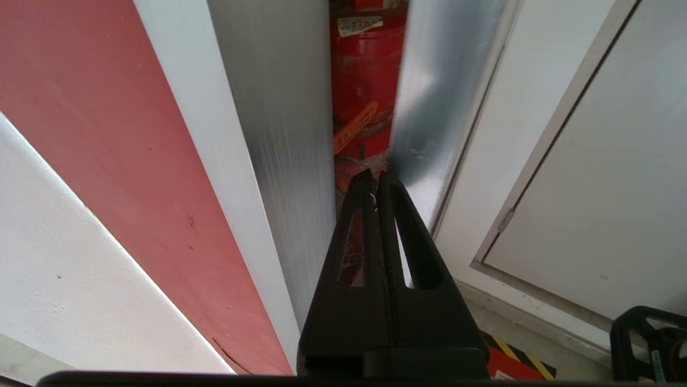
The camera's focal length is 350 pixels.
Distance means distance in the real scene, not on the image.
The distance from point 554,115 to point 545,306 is 0.70 metres.
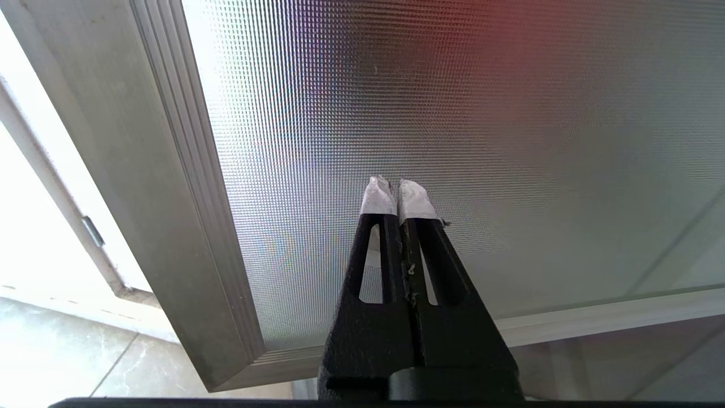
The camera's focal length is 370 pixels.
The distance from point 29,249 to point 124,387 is 0.47 metres.
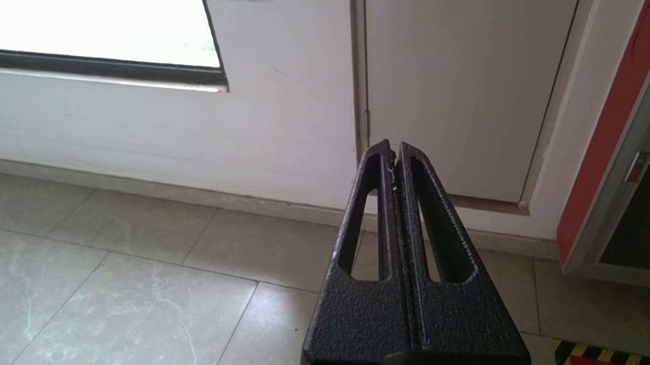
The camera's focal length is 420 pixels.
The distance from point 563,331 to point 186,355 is 1.09 metres.
